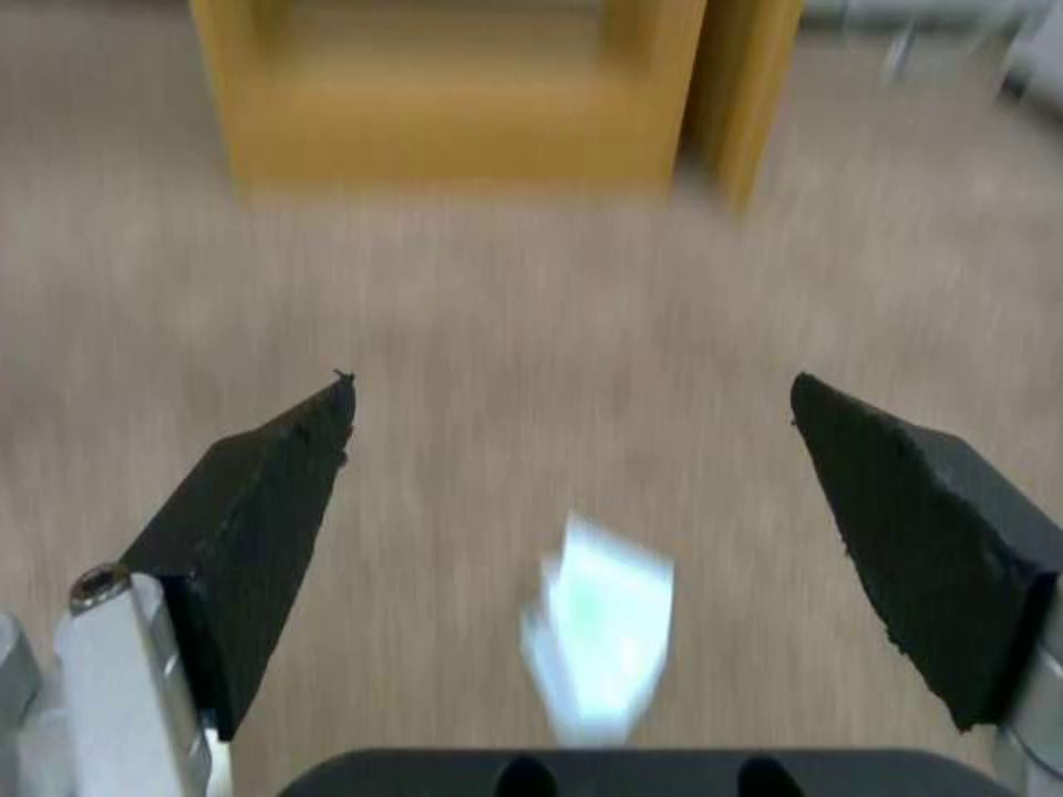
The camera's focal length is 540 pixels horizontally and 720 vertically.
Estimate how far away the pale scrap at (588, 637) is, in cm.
36.6
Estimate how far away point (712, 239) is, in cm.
68.3
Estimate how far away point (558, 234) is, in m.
0.647
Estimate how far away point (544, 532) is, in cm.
42.2
